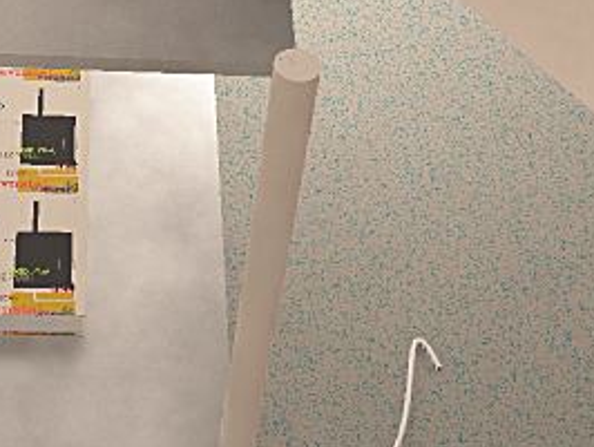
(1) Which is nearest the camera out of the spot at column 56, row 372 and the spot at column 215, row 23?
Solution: The spot at column 215, row 23
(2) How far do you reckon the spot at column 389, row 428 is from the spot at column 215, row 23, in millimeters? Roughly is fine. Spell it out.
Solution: Five hundred twenty-seven millimetres
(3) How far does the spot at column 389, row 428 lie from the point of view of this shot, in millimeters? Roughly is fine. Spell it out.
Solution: One thousand five millimetres
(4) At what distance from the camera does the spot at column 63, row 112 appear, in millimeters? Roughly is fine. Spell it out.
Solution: Seven hundred ninety-six millimetres
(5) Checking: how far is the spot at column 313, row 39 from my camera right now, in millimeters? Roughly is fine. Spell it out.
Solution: One thousand two hundred forty-four millimetres
